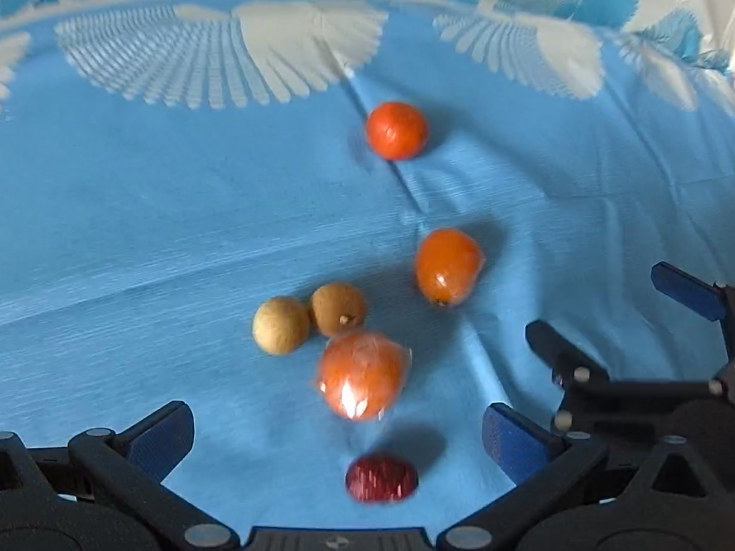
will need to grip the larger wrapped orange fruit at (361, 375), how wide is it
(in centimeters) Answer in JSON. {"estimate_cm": 3.5}
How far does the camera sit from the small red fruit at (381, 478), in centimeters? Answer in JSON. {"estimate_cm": 17.0}
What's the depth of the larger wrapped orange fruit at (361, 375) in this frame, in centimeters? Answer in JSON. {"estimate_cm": 17.1}
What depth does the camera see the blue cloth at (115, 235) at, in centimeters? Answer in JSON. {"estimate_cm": 20.2}
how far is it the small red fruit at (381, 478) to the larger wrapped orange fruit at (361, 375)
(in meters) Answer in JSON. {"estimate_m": 0.044}
